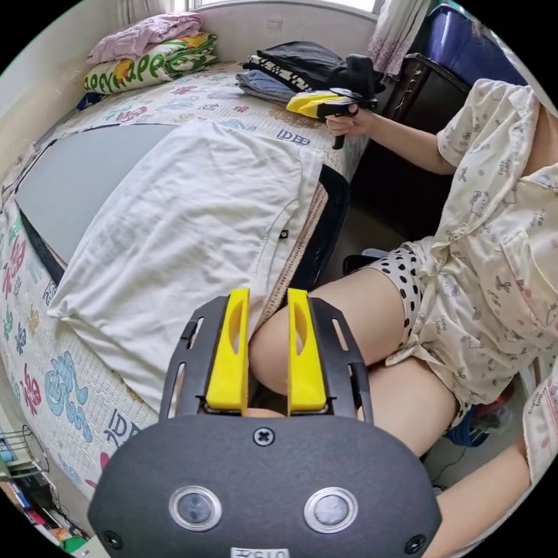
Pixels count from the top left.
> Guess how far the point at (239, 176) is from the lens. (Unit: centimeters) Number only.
39.4
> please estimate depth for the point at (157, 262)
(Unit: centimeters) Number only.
30.6
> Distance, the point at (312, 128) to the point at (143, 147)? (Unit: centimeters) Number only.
58.0
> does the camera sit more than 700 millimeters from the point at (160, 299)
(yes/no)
No.
